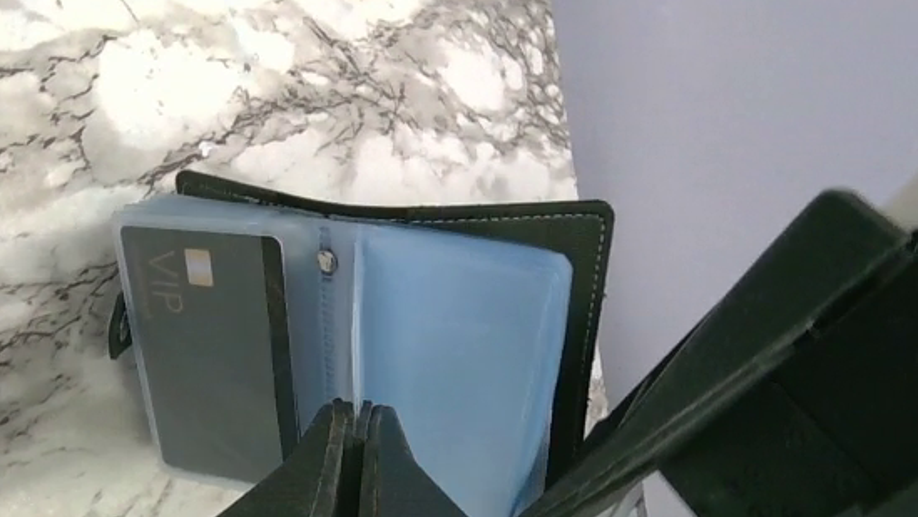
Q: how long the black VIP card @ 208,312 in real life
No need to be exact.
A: Around 8 centimeters
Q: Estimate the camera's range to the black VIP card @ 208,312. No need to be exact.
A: Around 19 centimeters
